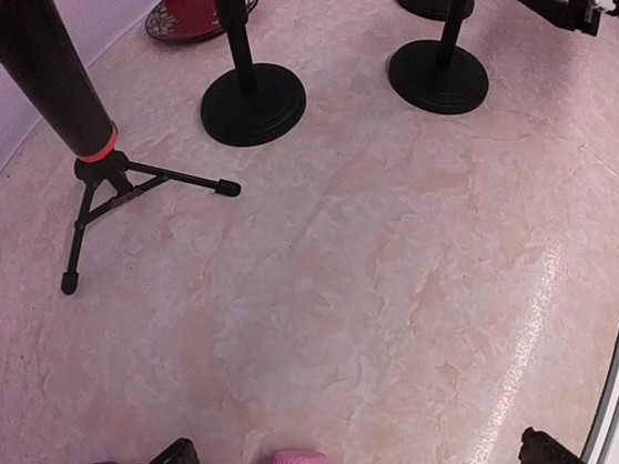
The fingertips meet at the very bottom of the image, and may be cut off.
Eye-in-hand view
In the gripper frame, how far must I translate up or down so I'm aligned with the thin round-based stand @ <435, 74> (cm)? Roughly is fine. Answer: Up: 10 centimeters
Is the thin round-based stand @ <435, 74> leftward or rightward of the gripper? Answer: Right
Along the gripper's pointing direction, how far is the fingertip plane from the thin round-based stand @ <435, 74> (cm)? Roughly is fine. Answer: 37 centimeters
